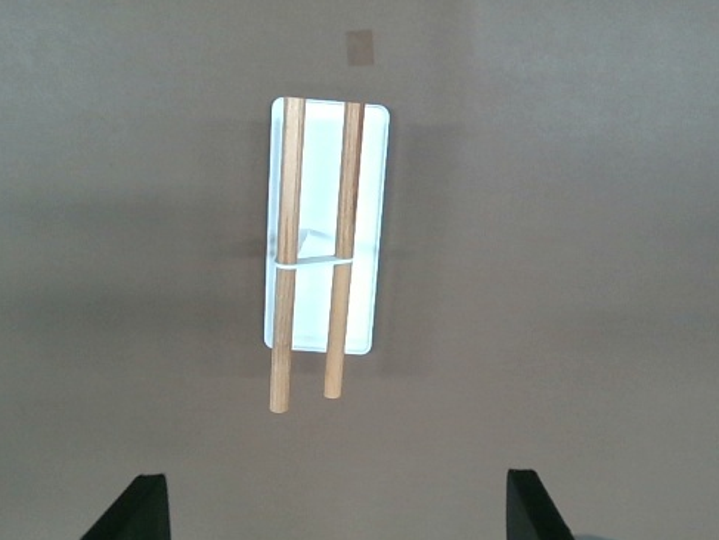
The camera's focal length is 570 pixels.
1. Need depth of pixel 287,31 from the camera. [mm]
501 mm
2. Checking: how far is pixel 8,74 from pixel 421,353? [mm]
460 mm
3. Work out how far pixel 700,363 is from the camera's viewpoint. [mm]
577 mm
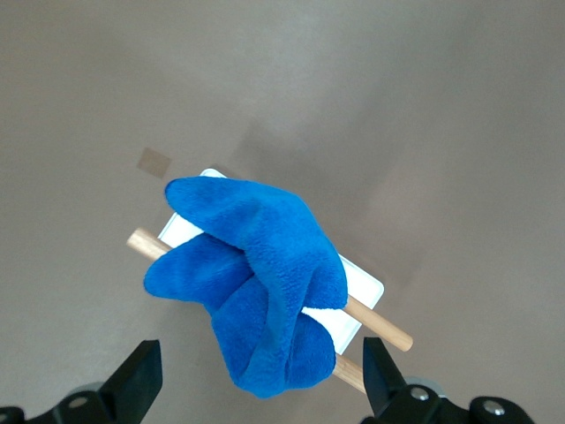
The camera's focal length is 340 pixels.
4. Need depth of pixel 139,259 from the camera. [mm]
361 mm
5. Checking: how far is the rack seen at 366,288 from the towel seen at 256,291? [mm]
203 mm
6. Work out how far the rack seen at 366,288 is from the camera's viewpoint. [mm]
388 mm
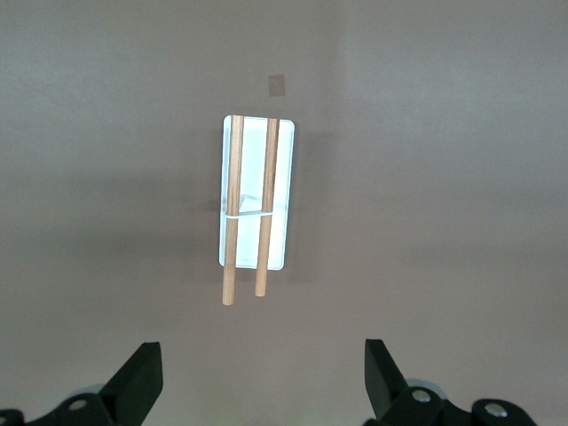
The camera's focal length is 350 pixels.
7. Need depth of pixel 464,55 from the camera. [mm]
500 mm
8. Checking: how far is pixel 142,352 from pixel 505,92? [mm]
592 mm
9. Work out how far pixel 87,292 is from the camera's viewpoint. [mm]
579 mm
